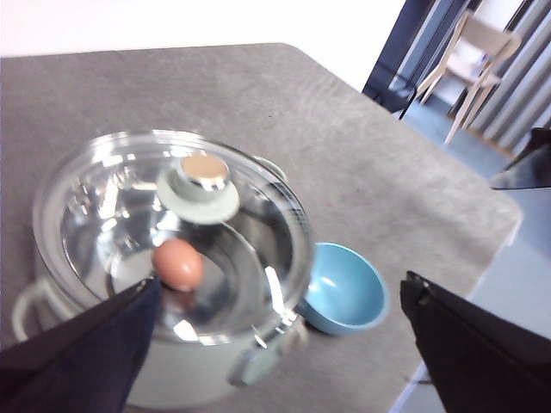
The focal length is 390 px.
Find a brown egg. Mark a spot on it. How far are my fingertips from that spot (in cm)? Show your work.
Where the fingertips would meet: at (281, 286), depth ≈ 13.3 cm
Brown egg: at (178, 264), depth ≈ 37.9 cm
Forward = object depth - fingertip depth = 37.9 - 13.3 = 24.6 cm
Right of the fingertips ≈ -10.0 cm
Down from the fingertips ≈ 2.9 cm
Straight-line distance = √(forward² + right² + down²) = √(24.6² + (-10.0)² + 2.9²) = 26.7 cm
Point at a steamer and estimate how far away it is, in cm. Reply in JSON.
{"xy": [199, 379], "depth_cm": 30.7}
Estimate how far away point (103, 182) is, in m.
0.362
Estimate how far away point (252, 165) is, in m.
0.441
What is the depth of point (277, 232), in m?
0.410
